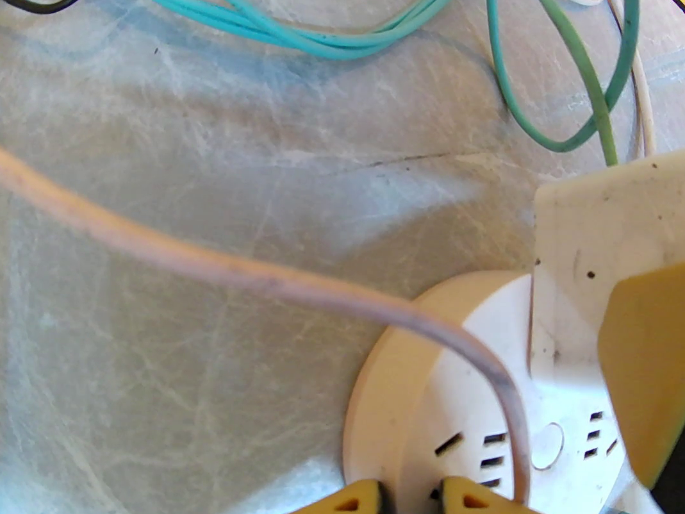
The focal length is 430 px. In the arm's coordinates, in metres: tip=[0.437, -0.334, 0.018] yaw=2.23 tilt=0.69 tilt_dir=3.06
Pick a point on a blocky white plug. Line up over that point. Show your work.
Blocky white plug: pixel (634, 221)
Spot straight below the gripper: (375, 473)
Gap right in the image ≈ 0.034 m
Gap up in the image ≈ 0.056 m
Image right, in the arm's axes = (cos(yaw), sin(yaw)) = (cos(2.23), sin(2.23)) = (-0.612, 0.790)
Image up, in the arm's axes = (-sin(yaw), cos(yaw)) = (-0.790, -0.612)
Move = gap right × image right + gap up × image up = 0.034 × (-0.612, 0.790) + 0.056 × (-0.790, -0.612) = (-0.065, -0.007) m
Target = tip + move = (0.437, -0.334) + (-0.065, -0.007) = (0.372, -0.341) m
Distance to move = √((-0.065)² + (-0.007)²) = 0.065 m
Lined up already (within 0.02 m)? 0.065 ≥ 0.02, so no
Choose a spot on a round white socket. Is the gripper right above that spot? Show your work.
Round white socket: pixel (437, 368)
Spot straight below the gripper: (375, 473)
Gap right in the image ≈ 0.010 m
Gap up in the image ≈ 0.025 m
Image right, in the arm's axes = (cos(yaw), sin(yaw)) = (cos(2.23), sin(2.23)) = (-0.612, 0.790)
Image up, in the arm's axes = (-sin(yaw), cos(yaw)) = (-0.790, -0.612)
Move = gap right × image right + gap up × image up = 0.010 × (-0.612, 0.790) + 0.025 × (-0.790, -0.612) = (-0.026, -0.007) m
Target = tip + move = (0.437, -0.334) + (-0.026, -0.007) = (0.411, -0.341) m
Distance to move = √((-0.026)² + (-0.007)²) = 0.027 m
Lined up (within 0.02 m)? 0.027 ≥ 0.02, so no
